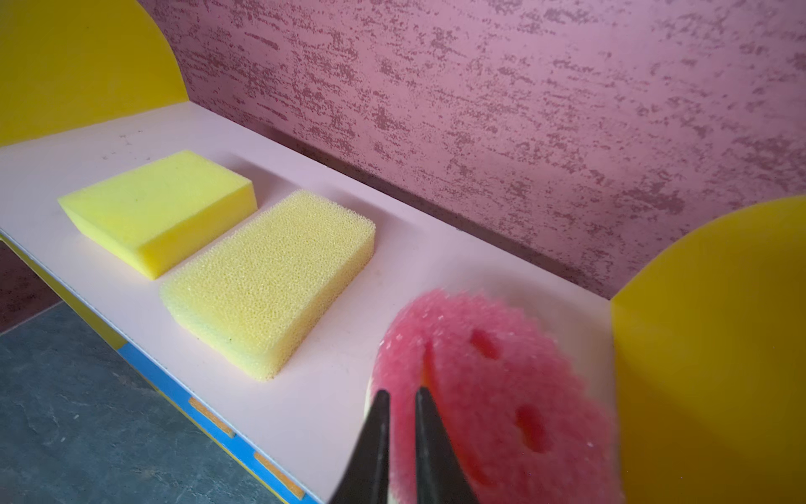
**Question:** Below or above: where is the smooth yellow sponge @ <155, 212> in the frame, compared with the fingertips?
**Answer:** In the frame, the smooth yellow sponge @ <155, 212> is above the fingertips.

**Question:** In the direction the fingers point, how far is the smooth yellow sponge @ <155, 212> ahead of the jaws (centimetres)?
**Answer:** The axial distance from the jaws to the smooth yellow sponge @ <155, 212> is 10.9cm.

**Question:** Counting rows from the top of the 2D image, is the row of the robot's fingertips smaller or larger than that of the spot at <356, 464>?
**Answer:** The row number is smaller for the robot's fingertips.

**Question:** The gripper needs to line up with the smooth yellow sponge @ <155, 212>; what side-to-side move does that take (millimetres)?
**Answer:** The horizontal offset in the image from the tool tip to the smooth yellow sponge @ <155, 212> is 151mm to the left.

